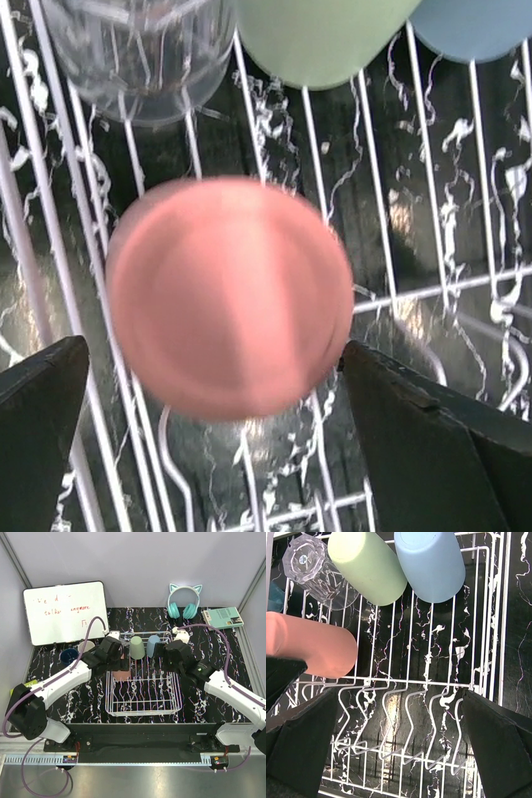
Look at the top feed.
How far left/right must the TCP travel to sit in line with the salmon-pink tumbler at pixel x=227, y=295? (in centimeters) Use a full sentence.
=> The sideways correction needed to align the end effector with the salmon-pink tumbler at pixel x=227, y=295 is 0.3 centimetres right.
